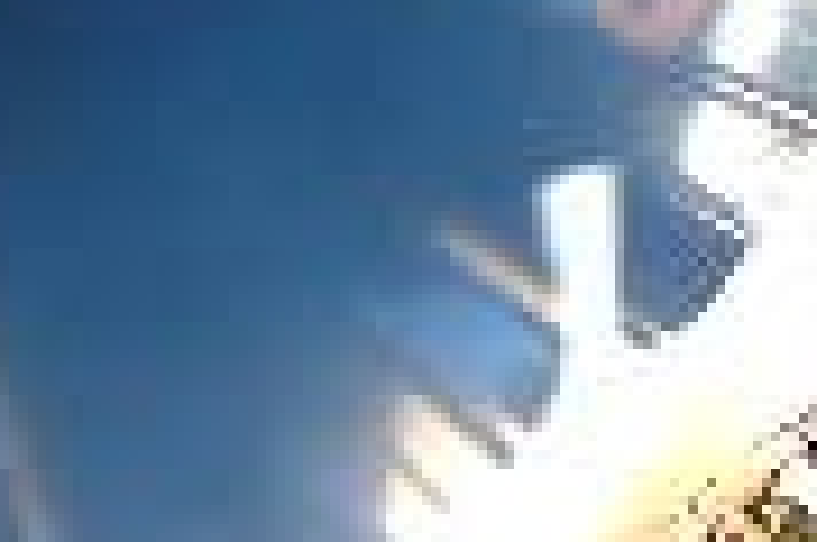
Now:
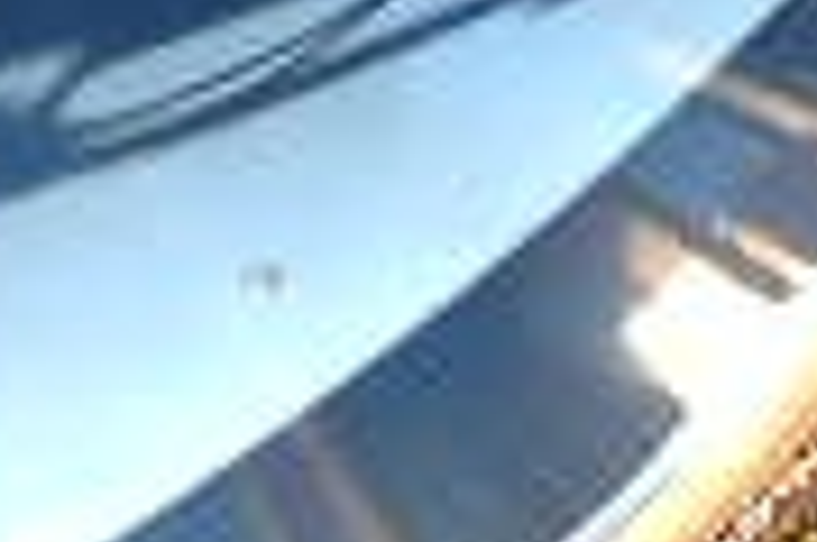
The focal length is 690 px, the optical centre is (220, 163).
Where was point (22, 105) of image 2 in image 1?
moved
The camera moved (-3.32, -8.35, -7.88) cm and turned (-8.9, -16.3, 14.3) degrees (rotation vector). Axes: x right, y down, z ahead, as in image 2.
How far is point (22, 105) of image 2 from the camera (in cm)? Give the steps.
Match in image 1: it moved, so can't triangulate
Depth: about 9.8 cm
